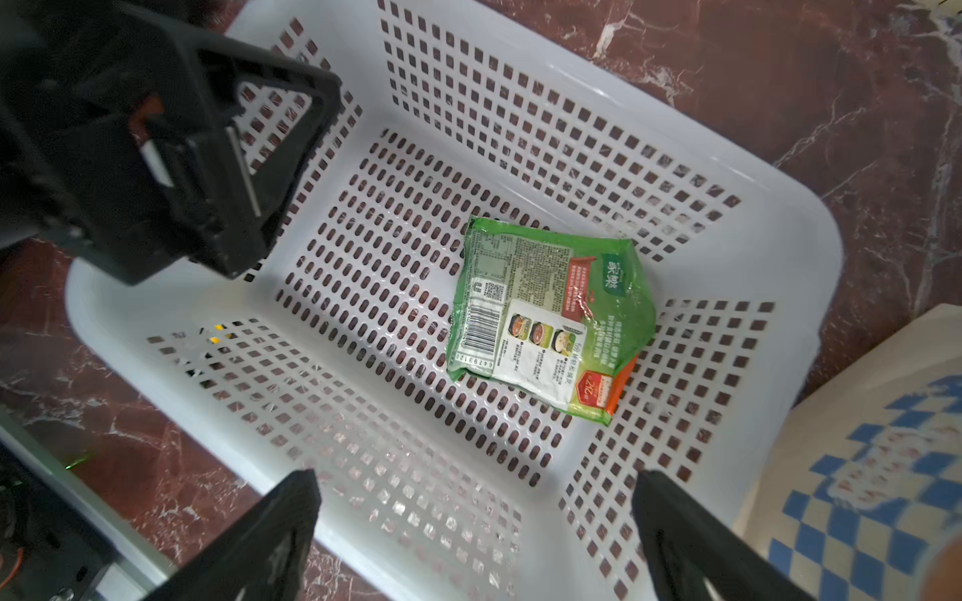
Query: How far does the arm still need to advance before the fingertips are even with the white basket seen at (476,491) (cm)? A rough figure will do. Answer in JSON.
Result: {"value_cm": 9}
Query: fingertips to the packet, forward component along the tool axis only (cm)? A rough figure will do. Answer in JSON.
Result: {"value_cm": 17}
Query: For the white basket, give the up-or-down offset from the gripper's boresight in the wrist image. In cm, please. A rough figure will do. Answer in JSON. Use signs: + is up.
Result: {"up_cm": -13}
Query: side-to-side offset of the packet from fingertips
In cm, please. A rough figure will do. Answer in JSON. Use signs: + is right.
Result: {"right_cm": 6}
